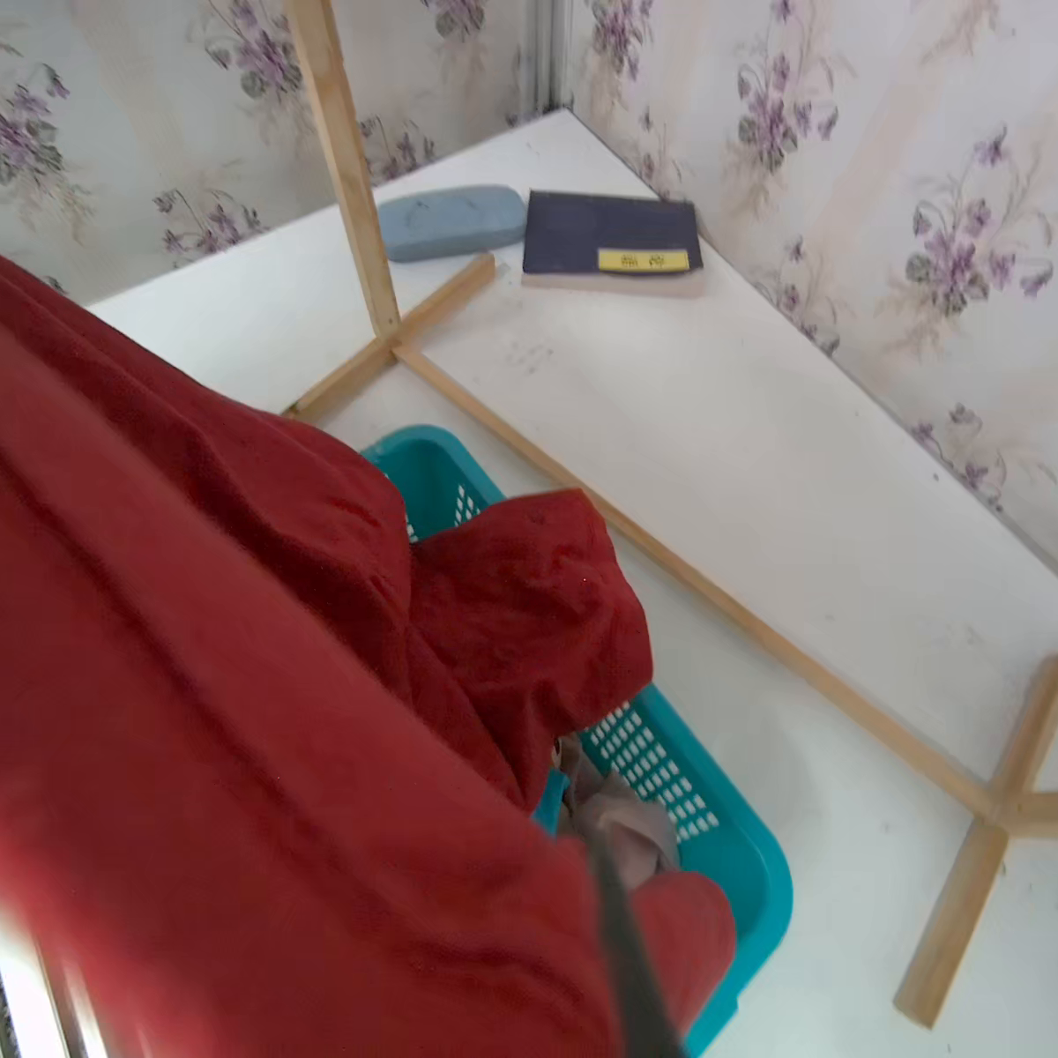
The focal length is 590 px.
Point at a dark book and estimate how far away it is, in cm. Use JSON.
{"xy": [606, 239], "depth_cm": 62.8}
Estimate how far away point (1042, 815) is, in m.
0.374
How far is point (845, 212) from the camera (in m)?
0.542
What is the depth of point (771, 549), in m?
0.498
